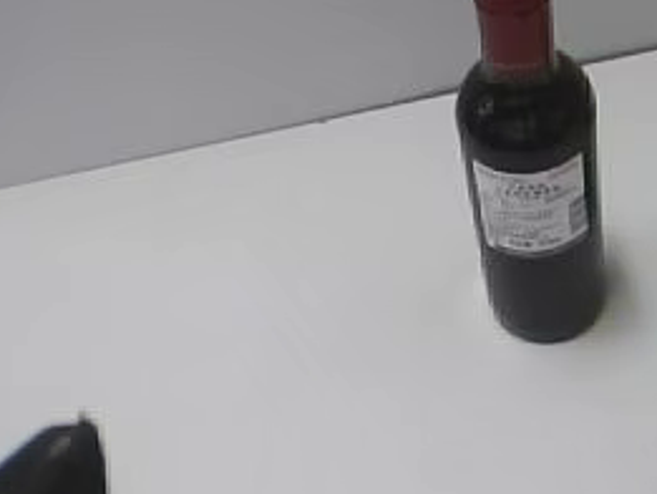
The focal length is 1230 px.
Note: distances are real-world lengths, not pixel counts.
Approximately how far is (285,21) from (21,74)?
147 mm

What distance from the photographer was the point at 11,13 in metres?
0.651

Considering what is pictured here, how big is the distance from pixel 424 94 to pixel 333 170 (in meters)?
0.073

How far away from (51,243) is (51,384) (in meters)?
0.096

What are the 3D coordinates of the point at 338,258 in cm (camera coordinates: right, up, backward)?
(0.6, -0.6, -66.6)

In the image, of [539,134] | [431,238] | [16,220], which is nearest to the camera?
[539,134]

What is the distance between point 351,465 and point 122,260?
0.190m

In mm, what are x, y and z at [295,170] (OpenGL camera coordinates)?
(-19, 44, -711)

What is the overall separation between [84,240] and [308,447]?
0.648 feet

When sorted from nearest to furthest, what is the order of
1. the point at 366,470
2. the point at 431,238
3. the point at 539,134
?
the point at 539,134, the point at 366,470, the point at 431,238

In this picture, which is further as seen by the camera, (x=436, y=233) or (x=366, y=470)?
(x=436, y=233)

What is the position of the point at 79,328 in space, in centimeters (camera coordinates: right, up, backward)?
(-13.3, -4.3, -67.4)

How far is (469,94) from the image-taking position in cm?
50.8

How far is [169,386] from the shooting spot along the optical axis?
63.8cm

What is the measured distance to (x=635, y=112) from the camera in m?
0.686

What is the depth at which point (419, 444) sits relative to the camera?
58.9 centimetres

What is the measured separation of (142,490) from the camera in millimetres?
605

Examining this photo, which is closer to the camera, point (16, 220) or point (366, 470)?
point (366, 470)

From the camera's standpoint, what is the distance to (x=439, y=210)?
2.203 ft

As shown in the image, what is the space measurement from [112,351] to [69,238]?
0.089m

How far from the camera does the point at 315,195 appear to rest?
69.7 cm

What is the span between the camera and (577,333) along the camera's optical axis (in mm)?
604
